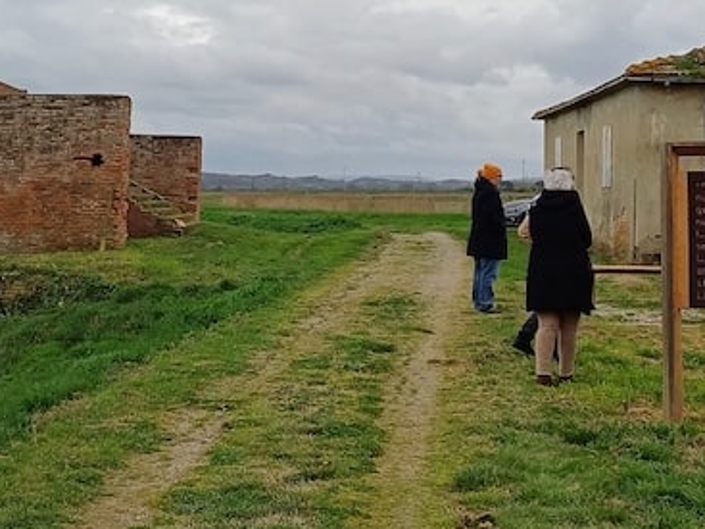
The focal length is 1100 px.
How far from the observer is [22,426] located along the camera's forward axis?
8399 mm

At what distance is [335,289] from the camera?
54.3 feet

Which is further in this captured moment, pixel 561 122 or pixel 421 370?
pixel 561 122

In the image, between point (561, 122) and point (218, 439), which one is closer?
point (218, 439)

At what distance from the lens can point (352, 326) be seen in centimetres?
1280

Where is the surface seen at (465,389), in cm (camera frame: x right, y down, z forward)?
(90, 101, 926)

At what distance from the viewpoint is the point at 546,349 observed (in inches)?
361

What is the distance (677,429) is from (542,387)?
169 centimetres

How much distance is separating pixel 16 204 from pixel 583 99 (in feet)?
36.6

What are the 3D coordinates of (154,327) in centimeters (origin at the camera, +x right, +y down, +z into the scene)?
(-242, 77, 1335)

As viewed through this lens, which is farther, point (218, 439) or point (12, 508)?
point (218, 439)

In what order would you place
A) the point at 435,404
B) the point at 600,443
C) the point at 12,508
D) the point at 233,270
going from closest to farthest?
the point at 12,508
the point at 600,443
the point at 435,404
the point at 233,270

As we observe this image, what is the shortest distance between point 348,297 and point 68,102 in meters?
8.12

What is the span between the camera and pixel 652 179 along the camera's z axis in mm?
19307

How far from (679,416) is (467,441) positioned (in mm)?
1470

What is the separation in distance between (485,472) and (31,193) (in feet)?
51.5

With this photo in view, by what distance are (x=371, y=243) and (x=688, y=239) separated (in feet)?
61.1

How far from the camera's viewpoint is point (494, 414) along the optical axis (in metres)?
8.30

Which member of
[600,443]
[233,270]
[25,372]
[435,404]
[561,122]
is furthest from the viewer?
[561,122]

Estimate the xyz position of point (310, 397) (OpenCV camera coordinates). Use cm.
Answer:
(-36, 106, 904)

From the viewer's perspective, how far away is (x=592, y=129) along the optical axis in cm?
2160

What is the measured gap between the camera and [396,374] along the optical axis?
10062mm

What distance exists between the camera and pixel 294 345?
37.9ft
